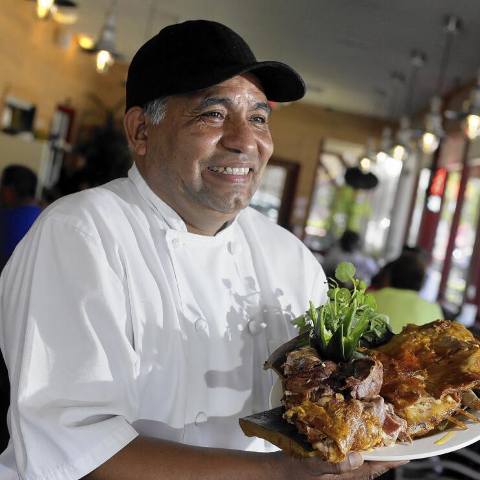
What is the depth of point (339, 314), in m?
1.340
